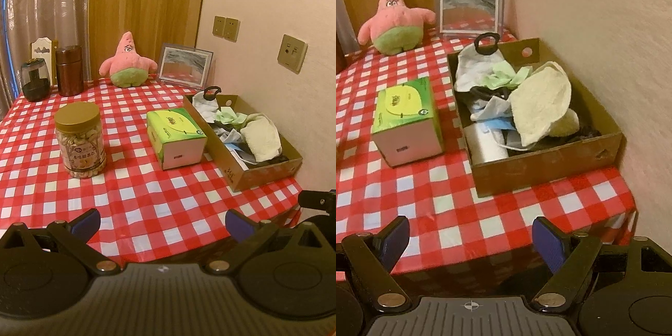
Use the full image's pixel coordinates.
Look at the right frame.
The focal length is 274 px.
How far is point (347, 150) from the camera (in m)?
0.489
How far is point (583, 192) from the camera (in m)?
0.348
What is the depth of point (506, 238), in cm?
32.1
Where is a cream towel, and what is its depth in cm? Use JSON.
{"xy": [541, 103], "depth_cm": 36.2}
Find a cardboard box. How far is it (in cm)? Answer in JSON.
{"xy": [548, 165], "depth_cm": 34.5}
